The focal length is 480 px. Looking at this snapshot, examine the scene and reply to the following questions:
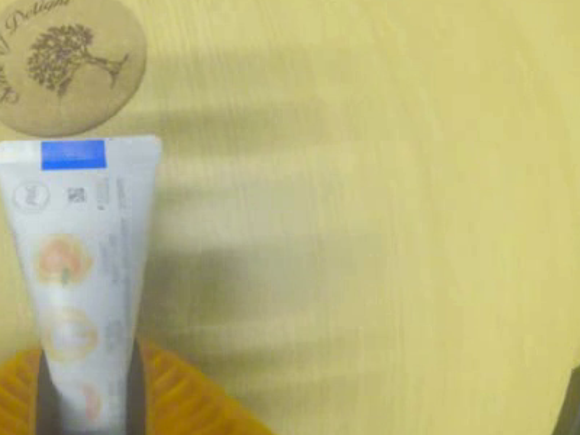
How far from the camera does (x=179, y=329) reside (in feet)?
0.663

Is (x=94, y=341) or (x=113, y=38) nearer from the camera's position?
(x=94, y=341)

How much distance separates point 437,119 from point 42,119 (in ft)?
0.680

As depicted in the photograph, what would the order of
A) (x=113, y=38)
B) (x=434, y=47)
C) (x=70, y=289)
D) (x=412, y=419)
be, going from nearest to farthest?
(x=70, y=289) < (x=113, y=38) < (x=412, y=419) < (x=434, y=47)

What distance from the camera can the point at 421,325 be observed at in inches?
9.11

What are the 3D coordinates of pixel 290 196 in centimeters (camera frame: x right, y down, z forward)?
(0.0, -1.1, 22.1)

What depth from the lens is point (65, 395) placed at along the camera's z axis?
111 millimetres

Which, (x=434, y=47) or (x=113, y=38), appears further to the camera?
(x=434, y=47)

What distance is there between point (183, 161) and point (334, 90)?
8.8cm

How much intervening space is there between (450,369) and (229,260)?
143 millimetres

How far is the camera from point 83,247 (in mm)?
96

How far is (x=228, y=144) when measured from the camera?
21.6cm

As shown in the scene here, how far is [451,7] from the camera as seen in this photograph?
0.859ft

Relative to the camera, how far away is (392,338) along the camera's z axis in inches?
8.94

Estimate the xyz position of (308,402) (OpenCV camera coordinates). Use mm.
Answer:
(17, 100, 214)

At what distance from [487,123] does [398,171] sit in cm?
7.4

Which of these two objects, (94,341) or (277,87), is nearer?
(94,341)

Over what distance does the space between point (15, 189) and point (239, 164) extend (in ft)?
0.440

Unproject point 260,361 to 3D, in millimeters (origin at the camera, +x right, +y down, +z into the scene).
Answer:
(-9, 75, 210)

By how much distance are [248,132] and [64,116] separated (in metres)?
0.090

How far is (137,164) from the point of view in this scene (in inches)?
3.89

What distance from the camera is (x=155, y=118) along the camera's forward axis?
0.686 ft

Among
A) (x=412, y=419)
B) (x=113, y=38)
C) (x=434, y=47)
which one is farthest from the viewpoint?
(x=434, y=47)
